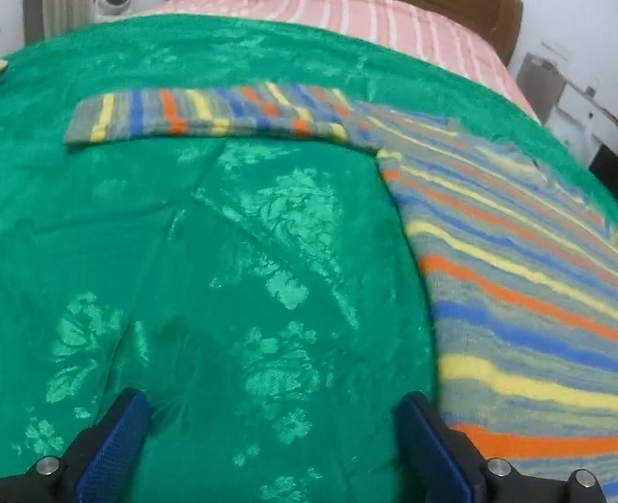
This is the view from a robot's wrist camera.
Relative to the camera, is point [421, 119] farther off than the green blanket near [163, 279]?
yes
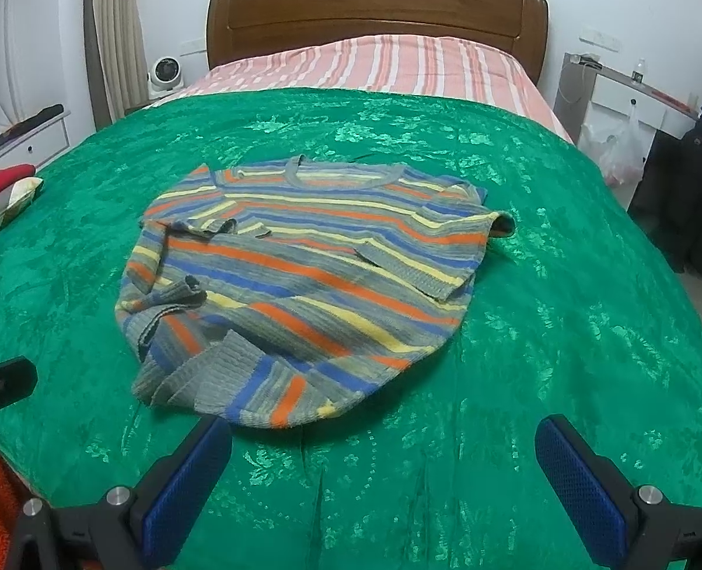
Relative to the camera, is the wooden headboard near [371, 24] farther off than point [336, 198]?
yes
